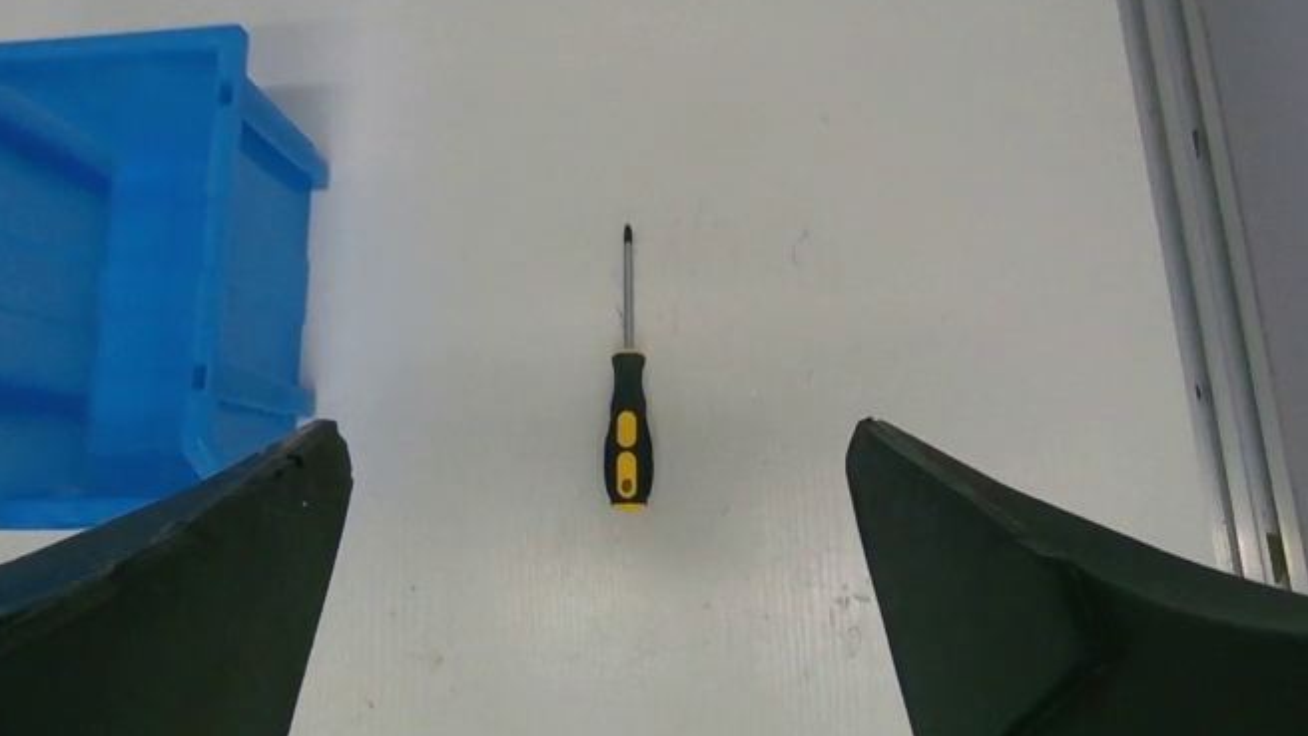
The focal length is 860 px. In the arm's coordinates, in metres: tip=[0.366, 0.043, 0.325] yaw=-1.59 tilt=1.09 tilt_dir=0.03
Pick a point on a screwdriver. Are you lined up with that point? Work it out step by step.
Screwdriver: pixel (627, 433)
Where the gripper would land if it went straight down: (660, 488)
Offset right in the picture: about -0.016 m
Offset up in the picture: about 0.027 m
Picture right, in the arm's axes = (cos(yaw), sin(yaw)) = (cos(-1.59), sin(-1.59)) = (-0.019, -1.000)
Picture up, in the arm's axes = (-sin(yaw), cos(yaw)) = (1.000, -0.019)
Move = offset right * picture right + offset up * picture up = -0.016 * (-0.019, -1.000) + 0.027 * (1.000, -0.019) = (0.027, 0.015) m
New position = tip + move = (0.366, 0.043) + (0.027, 0.015) = (0.393, 0.058) m
Distance to move = sqrt(0.027^2 + 0.015^2) = 0.031 m
Lined up (within 0.02 m)? 0.031 >= 0.02, so no
